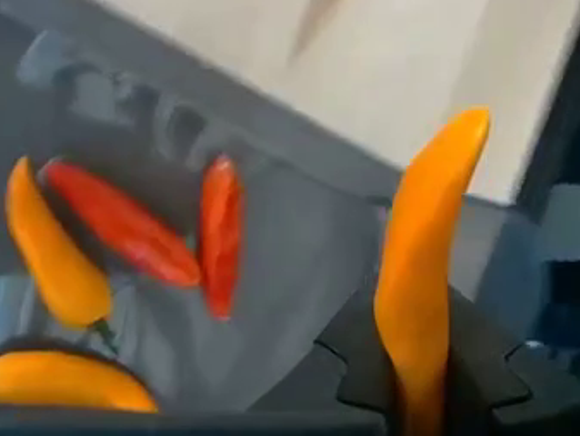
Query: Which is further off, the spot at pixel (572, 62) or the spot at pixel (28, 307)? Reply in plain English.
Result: Of the spot at pixel (572, 62) and the spot at pixel (28, 307), the camera is farther from the spot at pixel (572, 62).
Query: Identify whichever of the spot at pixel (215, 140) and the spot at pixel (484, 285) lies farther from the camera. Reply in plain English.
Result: In terms of distance to the camera, between the spot at pixel (215, 140) and the spot at pixel (484, 285) the larger belongs to the spot at pixel (484, 285).
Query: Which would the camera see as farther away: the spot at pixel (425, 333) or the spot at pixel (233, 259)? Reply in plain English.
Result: For the spot at pixel (425, 333) versus the spot at pixel (233, 259), the deeper object is the spot at pixel (233, 259).
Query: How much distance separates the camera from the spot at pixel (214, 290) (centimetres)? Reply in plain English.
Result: The camera depth at the spot at pixel (214, 290) is 21.1 centimeters.
